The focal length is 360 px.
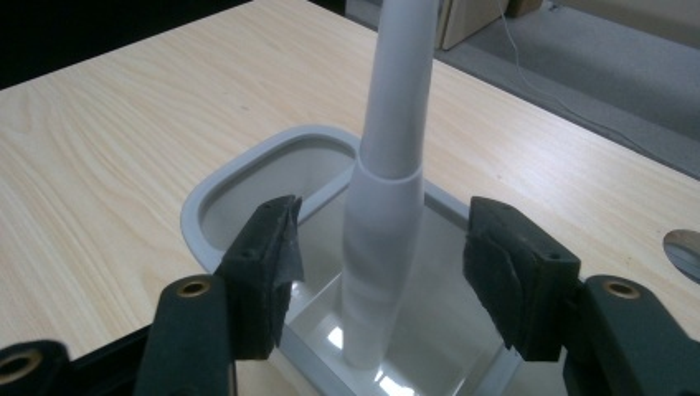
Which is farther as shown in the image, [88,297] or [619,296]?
[88,297]

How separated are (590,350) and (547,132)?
313mm

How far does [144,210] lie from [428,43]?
0.831ft

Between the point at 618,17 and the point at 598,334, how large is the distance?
158.9 centimetres

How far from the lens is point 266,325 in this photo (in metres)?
0.069

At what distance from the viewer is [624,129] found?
138.5cm

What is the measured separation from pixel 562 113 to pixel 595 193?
1366 millimetres

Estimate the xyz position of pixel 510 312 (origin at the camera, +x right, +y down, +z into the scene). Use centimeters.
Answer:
(3.5, 2.5, 7.7)

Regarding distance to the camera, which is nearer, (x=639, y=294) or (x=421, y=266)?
(x=639, y=294)

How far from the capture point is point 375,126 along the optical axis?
7.9 cm

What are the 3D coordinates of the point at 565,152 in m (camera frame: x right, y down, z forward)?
(0.190, -0.040, 0.314)

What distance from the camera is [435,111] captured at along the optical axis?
1.121 ft

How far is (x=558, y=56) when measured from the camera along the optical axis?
5.564 ft

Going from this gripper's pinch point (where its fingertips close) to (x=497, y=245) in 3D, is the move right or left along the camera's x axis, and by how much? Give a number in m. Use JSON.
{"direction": "right", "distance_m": 0.025}

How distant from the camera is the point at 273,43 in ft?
1.331

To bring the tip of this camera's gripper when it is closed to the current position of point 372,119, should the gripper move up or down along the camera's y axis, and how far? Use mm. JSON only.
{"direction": "up", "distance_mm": 24}

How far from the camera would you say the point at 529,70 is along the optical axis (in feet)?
5.304

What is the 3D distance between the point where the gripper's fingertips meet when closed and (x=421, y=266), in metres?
0.058

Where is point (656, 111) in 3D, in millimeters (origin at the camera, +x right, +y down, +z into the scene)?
(1260, -355, 1461)

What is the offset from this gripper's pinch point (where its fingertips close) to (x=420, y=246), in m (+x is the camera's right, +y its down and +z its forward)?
(0.021, 0.014, 0.040)

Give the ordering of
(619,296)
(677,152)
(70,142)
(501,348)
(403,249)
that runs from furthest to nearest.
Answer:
(677,152) → (70,142) → (403,249) → (501,348) → (619,296)

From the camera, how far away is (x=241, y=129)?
31.5 cm

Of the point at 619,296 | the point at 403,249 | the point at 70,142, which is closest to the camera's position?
the point at 619,296

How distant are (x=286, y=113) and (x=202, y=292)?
0.286m

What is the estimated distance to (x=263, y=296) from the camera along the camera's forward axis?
6.8 centimetres

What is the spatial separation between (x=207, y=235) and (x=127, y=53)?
364 mm

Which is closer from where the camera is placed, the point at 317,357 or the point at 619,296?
the point at 619,296
